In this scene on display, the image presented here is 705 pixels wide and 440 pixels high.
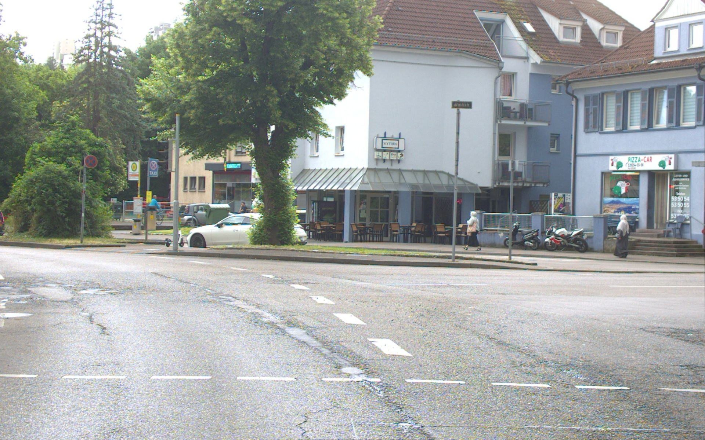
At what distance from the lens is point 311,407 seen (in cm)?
918

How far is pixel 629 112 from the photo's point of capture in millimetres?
51996

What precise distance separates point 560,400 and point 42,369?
4448mm

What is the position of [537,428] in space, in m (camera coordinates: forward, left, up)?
(8.68, -1.29, -1.46)

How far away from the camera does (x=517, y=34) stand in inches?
2451

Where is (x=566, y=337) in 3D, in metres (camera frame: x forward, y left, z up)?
(14.88, -2.56, -1.44)

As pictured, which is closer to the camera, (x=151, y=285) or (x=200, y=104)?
(x=151, y=285)

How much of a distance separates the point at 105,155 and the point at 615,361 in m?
30.0

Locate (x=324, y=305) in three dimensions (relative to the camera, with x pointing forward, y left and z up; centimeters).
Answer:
(1829, 37, -130)

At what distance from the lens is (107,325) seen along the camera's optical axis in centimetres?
1481

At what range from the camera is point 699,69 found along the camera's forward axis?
47.8 metres

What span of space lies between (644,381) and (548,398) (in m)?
1.67

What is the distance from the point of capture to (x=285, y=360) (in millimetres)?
11712

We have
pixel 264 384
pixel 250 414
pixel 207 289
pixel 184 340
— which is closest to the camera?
pixel 250 414

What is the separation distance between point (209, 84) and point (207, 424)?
2930cm

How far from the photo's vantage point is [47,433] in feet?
26.5

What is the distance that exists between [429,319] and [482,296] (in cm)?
493

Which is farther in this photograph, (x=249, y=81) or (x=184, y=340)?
(x=249, y=81)

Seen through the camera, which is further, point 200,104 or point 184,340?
point 200,104

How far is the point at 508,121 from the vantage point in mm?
58303

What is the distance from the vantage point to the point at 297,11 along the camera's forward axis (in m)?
35.5

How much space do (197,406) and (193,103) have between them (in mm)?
29865

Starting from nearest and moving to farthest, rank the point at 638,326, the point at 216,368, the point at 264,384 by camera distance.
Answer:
1. the point at 264,384
2. the point at 216,368
3. the point at 638,326
